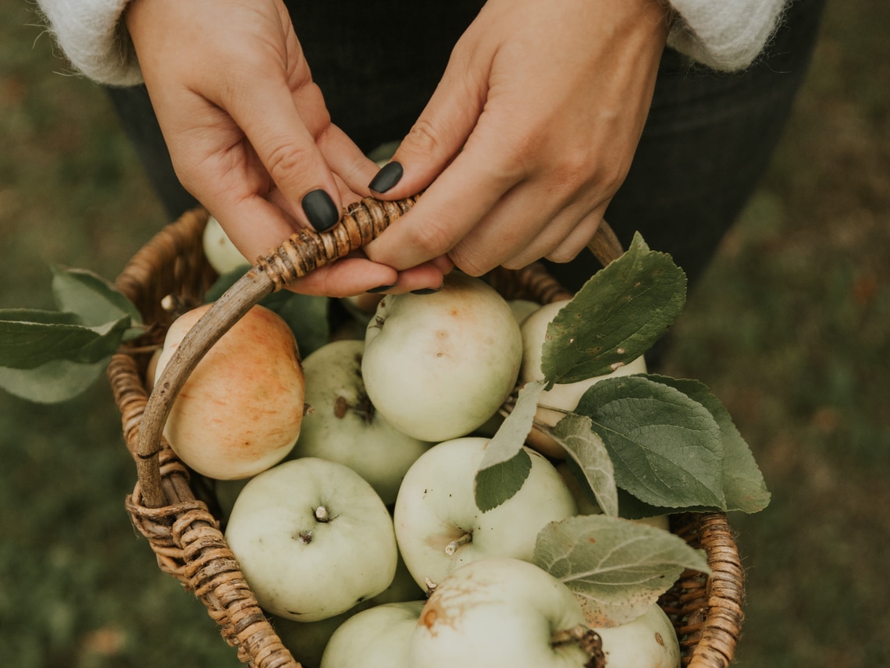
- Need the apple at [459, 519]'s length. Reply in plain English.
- A ruler laid along the apple at [459, 519] would read about 2.9in.
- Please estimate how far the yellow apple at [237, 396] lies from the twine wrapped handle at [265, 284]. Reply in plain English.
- The 3D distance between the yellow apple at [237, 396] and the twine wrapped handle at [265, 284] comes to 2.7in.
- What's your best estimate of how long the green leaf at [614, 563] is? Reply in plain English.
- Along its longest axis, the green leaf at [614, 563] measures 2.5in.
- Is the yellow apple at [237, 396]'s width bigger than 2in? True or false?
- True.
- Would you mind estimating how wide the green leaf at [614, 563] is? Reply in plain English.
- The breadth of the green leaf at [614, 563] is about 1.5in.
